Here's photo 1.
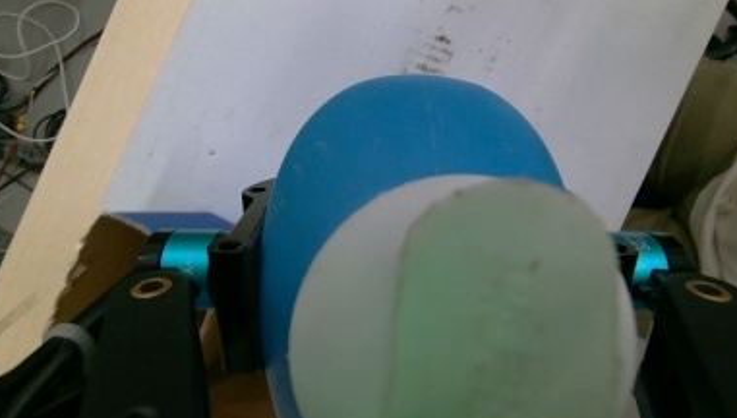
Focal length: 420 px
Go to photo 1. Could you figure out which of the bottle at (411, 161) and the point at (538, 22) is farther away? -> point at (538, 22)
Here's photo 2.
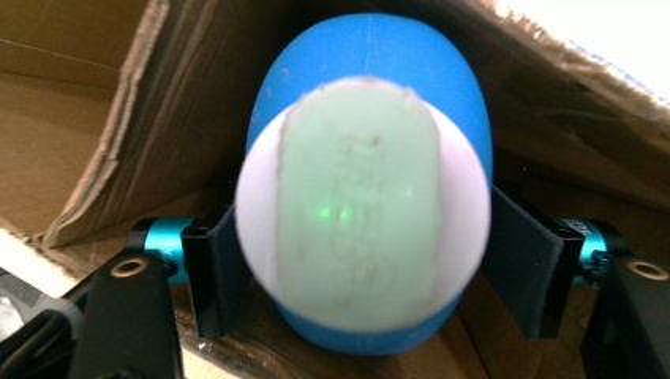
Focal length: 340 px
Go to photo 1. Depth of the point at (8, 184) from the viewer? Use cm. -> 119.4
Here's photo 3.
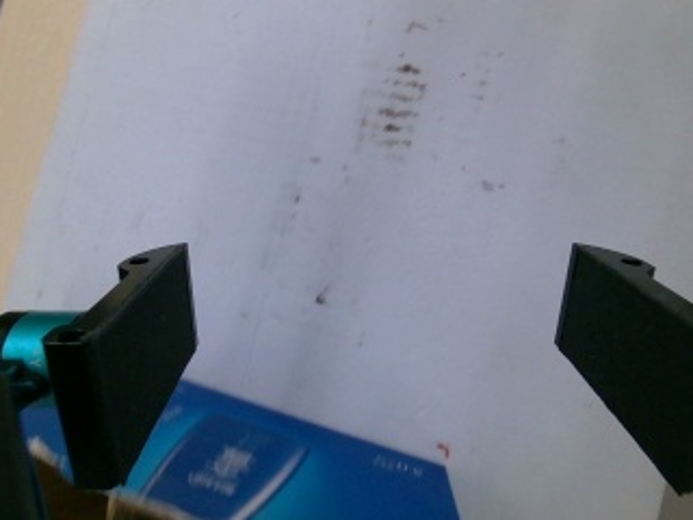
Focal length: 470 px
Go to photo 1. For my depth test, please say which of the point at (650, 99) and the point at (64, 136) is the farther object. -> point at (64, 136)
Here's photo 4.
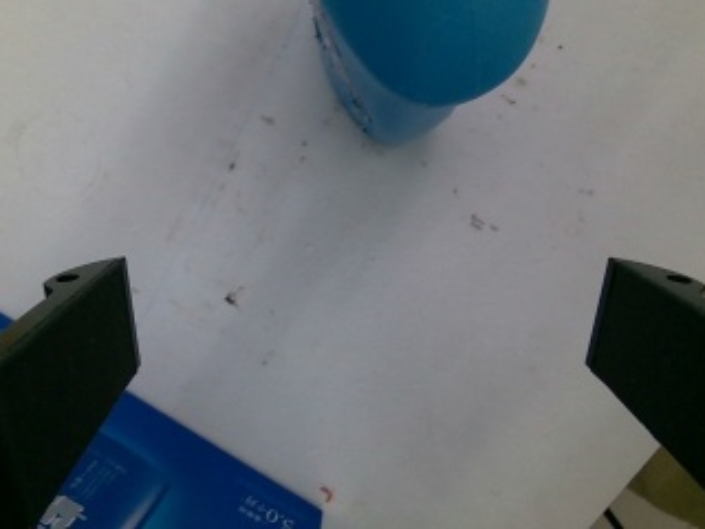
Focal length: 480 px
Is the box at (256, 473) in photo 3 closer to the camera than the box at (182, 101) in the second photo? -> nope
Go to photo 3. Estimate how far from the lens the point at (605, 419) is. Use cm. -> 32.0
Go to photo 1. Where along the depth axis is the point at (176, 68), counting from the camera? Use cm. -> 43.8
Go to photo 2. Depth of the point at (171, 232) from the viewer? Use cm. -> 7.4
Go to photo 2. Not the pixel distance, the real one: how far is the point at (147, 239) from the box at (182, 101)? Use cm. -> 4.2
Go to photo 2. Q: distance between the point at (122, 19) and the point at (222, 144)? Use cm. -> 11.4
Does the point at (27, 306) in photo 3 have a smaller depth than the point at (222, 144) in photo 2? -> nope
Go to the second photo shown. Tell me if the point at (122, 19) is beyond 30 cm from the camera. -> nope
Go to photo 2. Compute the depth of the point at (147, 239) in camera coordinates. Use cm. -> 7.3
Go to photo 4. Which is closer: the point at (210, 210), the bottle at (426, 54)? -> bottle at (426, 54)
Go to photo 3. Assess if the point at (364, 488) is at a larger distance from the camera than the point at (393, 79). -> nope
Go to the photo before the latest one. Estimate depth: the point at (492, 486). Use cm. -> 32.4
